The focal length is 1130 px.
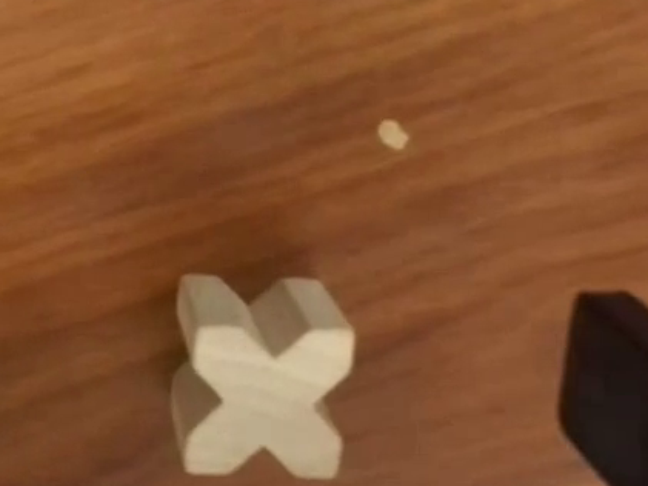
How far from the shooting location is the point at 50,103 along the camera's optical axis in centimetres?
18.4

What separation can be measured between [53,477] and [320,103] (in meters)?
0.083

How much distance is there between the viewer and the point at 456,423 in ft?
0.718

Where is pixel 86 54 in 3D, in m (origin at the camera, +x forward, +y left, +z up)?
(0.183, 0.039, 0.031)

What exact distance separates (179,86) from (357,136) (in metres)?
0.032

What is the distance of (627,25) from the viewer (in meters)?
0.202

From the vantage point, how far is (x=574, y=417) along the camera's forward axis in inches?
6.80

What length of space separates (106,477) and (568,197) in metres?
0.096

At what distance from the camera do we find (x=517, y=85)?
201 millimetres

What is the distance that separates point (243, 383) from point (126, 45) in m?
0.060

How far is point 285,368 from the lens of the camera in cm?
16.3

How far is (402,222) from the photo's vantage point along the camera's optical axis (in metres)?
0.204

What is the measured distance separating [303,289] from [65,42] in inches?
2.21

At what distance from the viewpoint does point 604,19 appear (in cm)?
20.0

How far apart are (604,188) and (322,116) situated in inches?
2.01

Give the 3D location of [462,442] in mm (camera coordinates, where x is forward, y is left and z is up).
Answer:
(220, -24, -37)

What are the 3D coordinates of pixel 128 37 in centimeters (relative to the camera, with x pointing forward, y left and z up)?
(18.3, 3.2, 3.4)

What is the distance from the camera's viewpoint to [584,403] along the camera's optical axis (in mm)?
169
